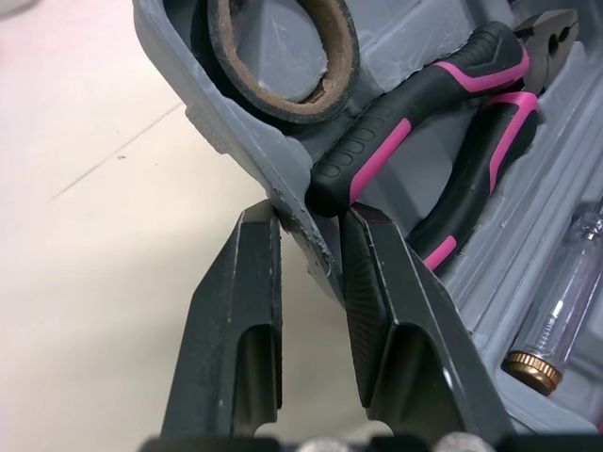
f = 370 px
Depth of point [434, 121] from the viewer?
11.5 centimetres

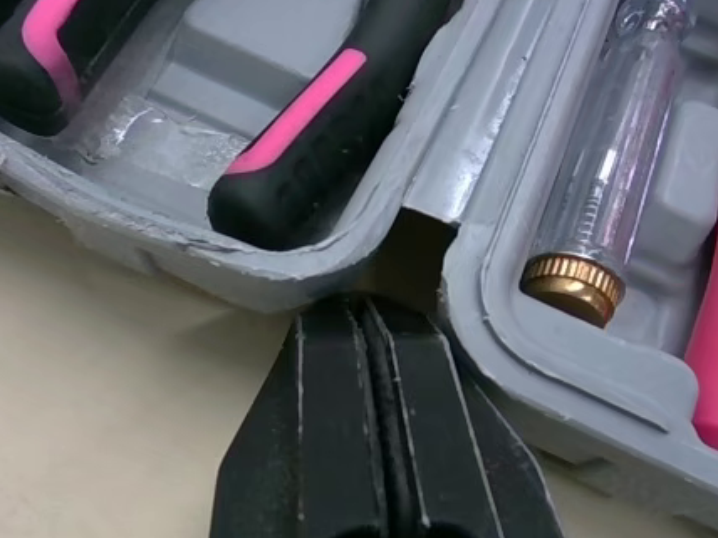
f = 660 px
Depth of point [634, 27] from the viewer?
11.4 centimetres

